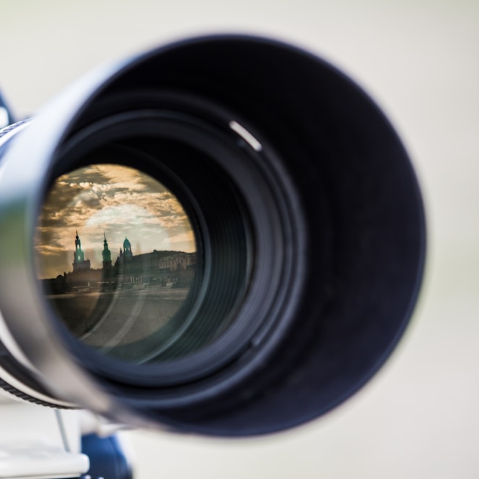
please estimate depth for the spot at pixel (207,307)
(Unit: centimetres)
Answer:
The camera is 43.9 cm from the spot at pixel (207,307).
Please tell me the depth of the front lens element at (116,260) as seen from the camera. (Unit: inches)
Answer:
Depth: 17.5 in.
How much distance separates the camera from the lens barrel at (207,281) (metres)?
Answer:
I'd estimate 0.444 m.
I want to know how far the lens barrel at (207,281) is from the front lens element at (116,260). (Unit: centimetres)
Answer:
Close to 2.9 cm.
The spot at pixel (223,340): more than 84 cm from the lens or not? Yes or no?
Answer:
no
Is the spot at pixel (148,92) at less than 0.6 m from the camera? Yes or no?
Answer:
yes
